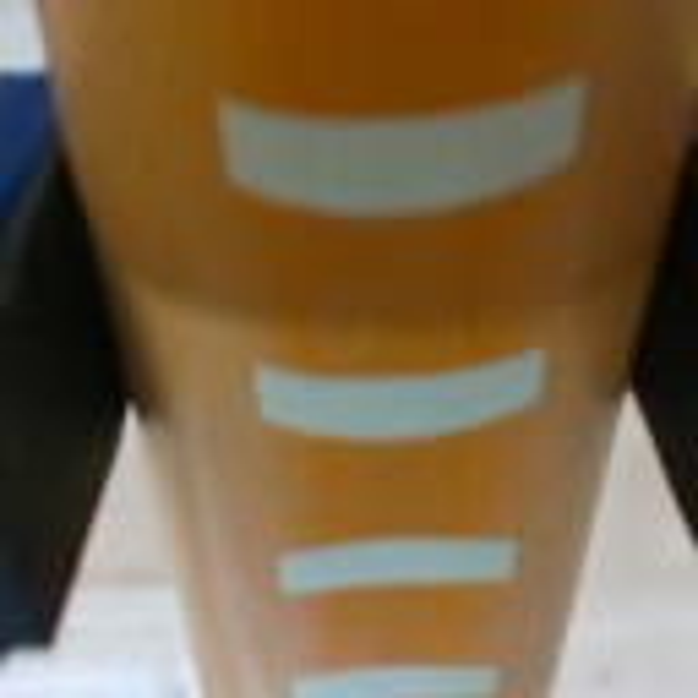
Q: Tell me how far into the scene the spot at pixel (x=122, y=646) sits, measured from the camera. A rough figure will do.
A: Its depth is about 0.16 m.
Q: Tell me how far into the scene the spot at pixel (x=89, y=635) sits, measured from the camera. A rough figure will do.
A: Its depth is about 0.16 m.
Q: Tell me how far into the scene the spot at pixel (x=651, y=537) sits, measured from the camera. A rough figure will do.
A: Its depth is about 0.15 m.
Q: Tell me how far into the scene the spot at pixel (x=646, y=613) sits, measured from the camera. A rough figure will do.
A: Its depth is about 0.16 m.
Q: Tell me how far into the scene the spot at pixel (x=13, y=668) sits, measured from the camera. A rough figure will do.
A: Its depth is about 0.17 m.
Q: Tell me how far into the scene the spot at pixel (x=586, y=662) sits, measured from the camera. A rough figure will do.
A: Its depth is about 0.17 m.
